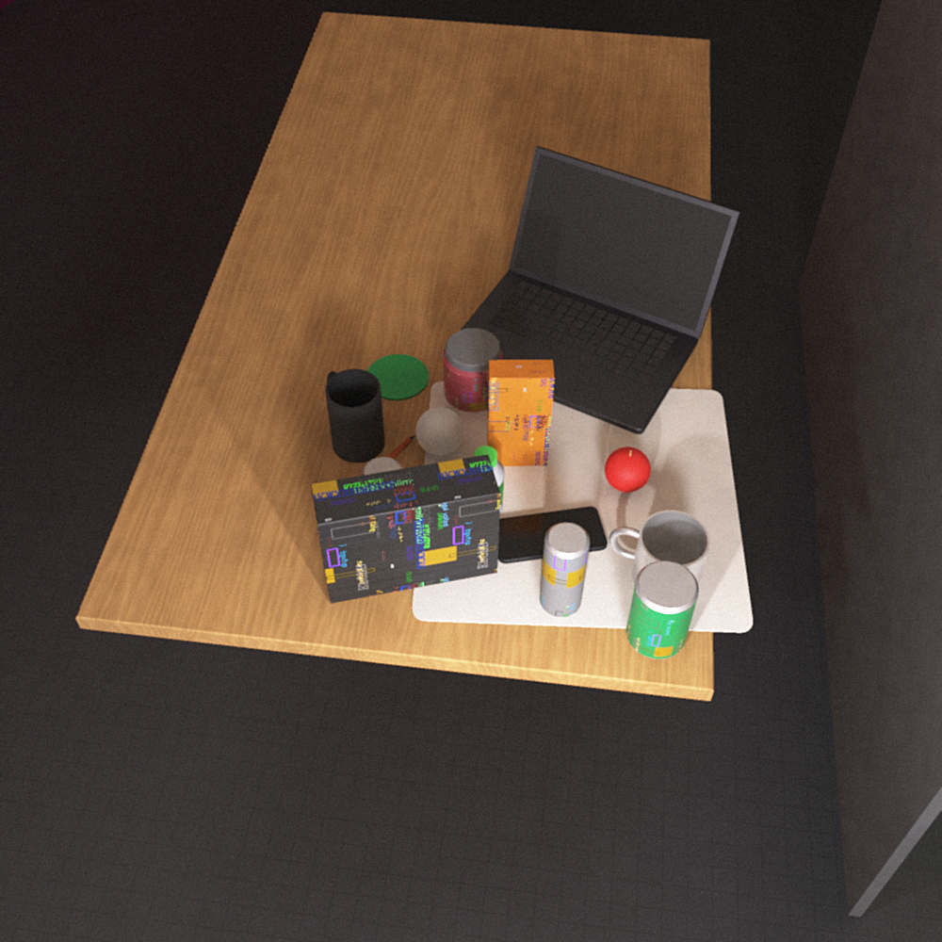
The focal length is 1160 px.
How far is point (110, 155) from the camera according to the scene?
3.129m

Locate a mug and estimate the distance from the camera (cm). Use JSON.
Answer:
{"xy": [355, 424], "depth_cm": 155.9}

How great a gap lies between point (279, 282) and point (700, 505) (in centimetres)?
76.6

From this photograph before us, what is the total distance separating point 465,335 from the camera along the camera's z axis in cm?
164.3

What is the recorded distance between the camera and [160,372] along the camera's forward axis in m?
2.608

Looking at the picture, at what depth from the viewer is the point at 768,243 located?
114.50 inches

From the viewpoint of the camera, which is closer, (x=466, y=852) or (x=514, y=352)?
(x=514, y=352)

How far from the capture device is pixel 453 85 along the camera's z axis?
2229 millimetres

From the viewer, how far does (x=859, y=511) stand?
6.645 feet

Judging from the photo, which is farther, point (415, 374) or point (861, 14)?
point (861, 14)

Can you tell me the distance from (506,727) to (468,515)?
2.535ft

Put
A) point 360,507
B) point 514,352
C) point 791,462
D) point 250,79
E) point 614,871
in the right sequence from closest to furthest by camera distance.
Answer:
point 360,507 < point 514,352 < point 614,871 < point 791,462 < point 250,79

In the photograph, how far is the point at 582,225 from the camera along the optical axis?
1.779 metres

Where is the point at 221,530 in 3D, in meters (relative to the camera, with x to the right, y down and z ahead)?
(-0.330, 0.079, 1.544)

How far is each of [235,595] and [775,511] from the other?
127.8 cm

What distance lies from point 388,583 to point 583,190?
27.32 inches

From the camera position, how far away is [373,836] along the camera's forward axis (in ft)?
6.311

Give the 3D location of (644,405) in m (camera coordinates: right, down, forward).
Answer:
(0.250, -0.094, 1.674)
